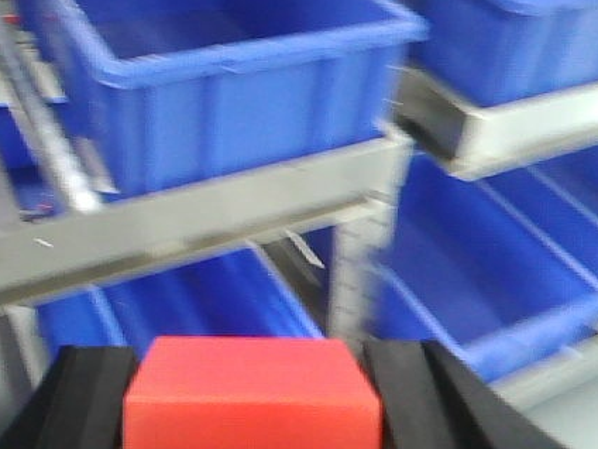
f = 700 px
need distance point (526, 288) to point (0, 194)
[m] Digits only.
1.10

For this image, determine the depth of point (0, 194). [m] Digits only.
0.69

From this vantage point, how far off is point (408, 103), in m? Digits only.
1.05

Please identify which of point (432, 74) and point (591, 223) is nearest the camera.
point (432, 74)

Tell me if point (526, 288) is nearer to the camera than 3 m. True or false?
true

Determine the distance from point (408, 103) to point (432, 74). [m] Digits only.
0.05

